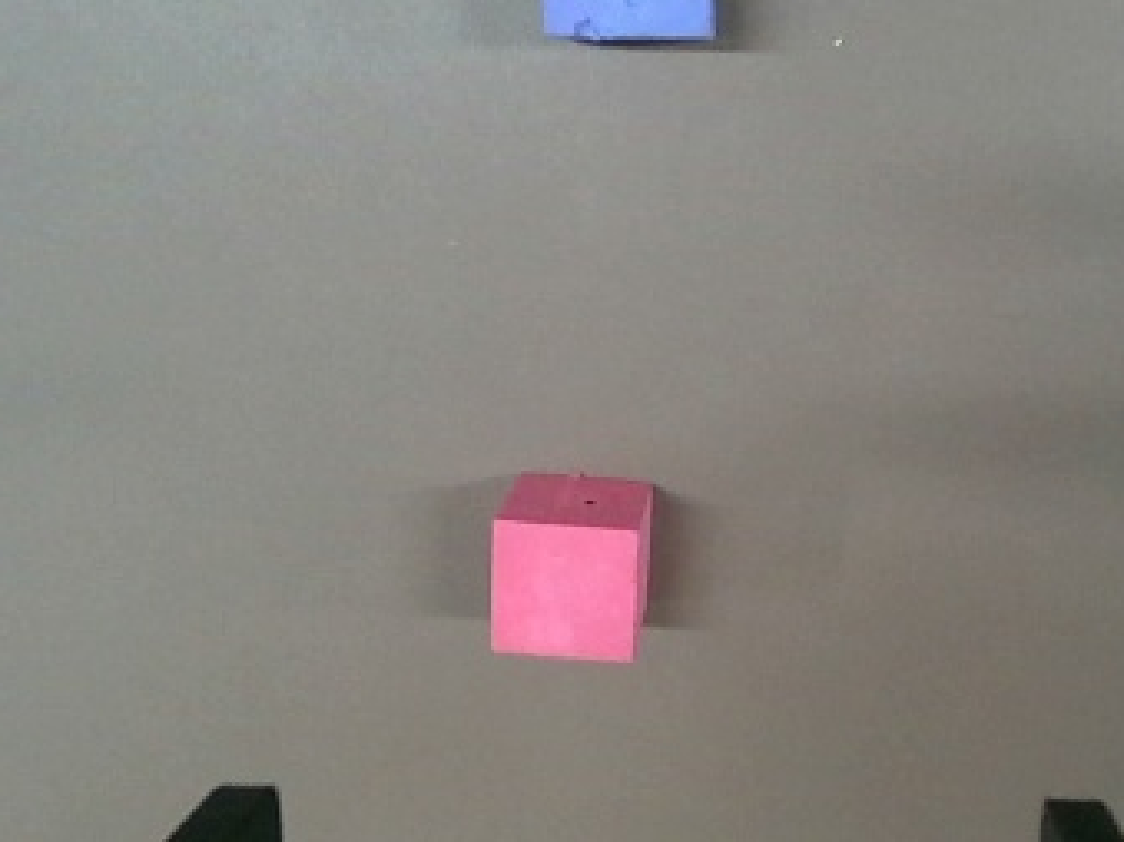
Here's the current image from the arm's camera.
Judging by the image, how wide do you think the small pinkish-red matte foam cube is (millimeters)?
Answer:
roughly 62 millimetres
